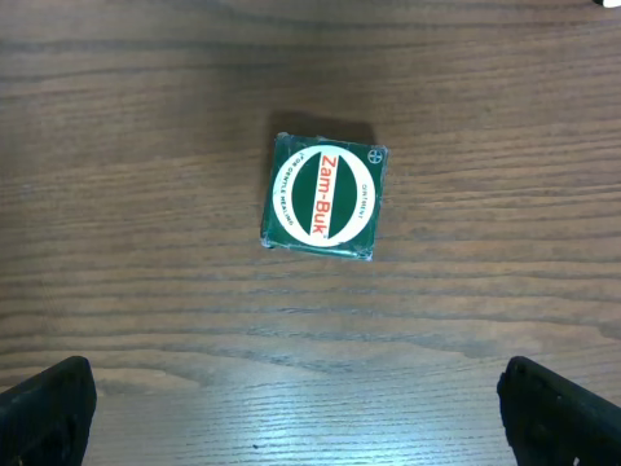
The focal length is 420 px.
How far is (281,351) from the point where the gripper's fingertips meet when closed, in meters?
0.165

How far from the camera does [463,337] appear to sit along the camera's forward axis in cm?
25.4

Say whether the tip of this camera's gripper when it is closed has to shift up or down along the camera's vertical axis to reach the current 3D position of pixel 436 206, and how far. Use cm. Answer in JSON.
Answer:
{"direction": "up", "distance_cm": 5.0}

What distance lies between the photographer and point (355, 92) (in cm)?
25.8

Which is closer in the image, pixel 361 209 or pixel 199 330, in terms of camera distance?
pixel 361 209

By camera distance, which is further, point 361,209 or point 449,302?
point 449,302

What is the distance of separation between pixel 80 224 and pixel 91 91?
85mm

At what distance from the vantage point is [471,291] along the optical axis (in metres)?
0.255

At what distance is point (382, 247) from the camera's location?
256 mm

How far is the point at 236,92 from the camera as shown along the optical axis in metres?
0.259

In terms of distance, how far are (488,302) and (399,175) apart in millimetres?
93

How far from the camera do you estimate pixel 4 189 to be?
258mm

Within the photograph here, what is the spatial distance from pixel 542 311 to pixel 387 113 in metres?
0.150

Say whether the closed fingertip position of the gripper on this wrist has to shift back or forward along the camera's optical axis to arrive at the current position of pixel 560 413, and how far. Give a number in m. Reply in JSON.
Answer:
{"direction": "back", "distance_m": 0.022}

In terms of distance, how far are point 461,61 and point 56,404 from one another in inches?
10.46

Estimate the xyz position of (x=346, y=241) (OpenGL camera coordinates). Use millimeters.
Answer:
(19, -5, -231)

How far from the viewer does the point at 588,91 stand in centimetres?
25.7

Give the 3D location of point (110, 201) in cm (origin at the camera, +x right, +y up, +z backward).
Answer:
(-12.6, 2.0, -25.8)

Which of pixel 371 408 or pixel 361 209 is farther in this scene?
pixel 371 408

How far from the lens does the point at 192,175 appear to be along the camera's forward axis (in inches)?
10.15

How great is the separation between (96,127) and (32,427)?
226mm

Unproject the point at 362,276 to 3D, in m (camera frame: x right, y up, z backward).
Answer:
(0.031, -0.026, -0.255)

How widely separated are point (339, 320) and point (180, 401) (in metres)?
0.110

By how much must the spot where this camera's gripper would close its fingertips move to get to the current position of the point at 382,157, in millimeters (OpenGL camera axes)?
(44, 75, -137)

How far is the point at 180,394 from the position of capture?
0.835 feet
